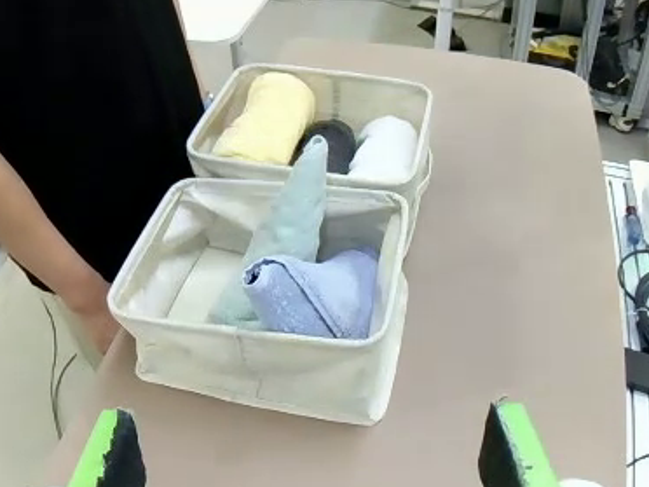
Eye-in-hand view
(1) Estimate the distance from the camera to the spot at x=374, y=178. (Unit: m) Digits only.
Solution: 0.751
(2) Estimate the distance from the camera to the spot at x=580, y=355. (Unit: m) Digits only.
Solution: 0.694
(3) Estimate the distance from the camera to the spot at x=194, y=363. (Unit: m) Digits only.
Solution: 0.624
